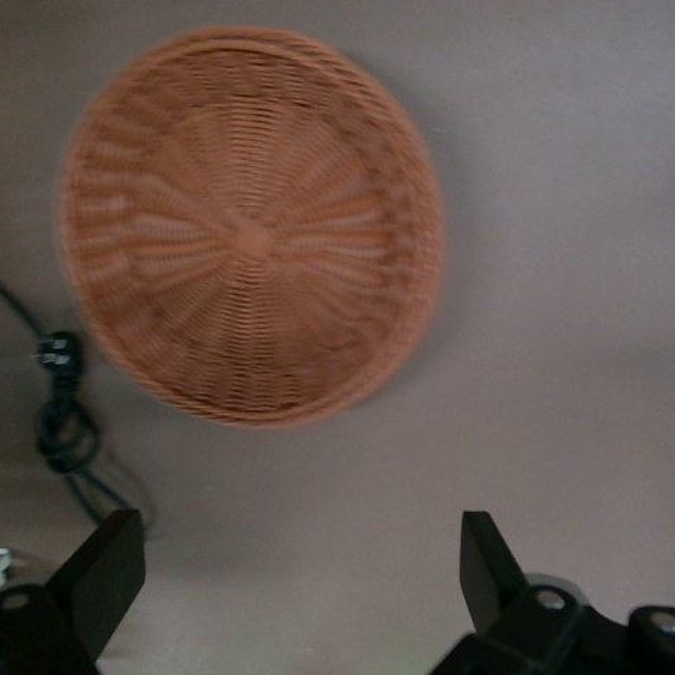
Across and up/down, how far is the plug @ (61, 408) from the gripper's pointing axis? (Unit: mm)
left 256 millimetres, then down 66 millimetres
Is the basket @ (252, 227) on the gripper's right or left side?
left
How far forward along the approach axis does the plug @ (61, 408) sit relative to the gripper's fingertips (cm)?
34.6 centimetres
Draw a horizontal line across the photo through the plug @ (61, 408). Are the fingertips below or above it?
below
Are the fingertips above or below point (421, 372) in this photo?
below
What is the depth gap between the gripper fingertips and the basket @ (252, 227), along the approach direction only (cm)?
30.1 centimetres
